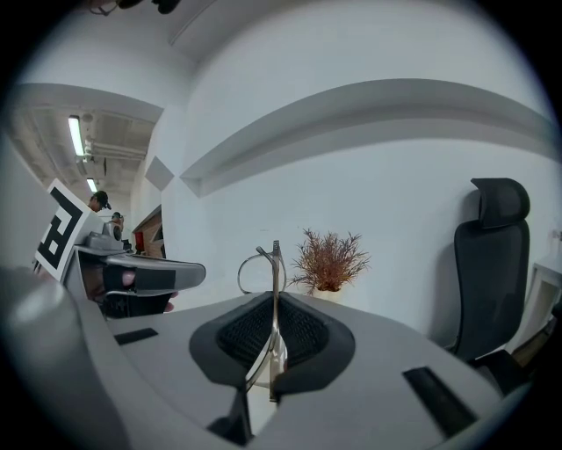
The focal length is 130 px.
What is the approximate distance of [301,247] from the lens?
54.3 centimetres

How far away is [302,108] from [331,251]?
0.517 meters

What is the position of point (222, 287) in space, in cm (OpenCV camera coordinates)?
(-30.2, 32.8, 62.7)

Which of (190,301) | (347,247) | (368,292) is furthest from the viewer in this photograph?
(190,301)

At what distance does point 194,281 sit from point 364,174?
55.0 centimetres

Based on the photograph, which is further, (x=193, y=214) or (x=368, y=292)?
(x=193, y=214)

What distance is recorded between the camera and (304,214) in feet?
1.742

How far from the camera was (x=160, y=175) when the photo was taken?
0.760 metres

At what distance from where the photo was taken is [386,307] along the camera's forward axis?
383mm

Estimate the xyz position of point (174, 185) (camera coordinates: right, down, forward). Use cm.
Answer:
(-72.3, -26.9, 74.6)

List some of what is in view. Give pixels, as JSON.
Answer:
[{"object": "thin wire-framed glasses", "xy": [262, 272]}]

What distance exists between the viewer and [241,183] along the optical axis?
0.684 metres

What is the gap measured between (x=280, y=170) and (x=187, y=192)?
0.698m

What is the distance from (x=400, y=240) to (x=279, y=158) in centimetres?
58.9

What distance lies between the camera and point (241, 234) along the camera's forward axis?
696 millimetres

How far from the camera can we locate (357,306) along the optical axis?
43.1 cm

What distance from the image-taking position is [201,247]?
86.1 cm

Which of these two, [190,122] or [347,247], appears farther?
[190,122]
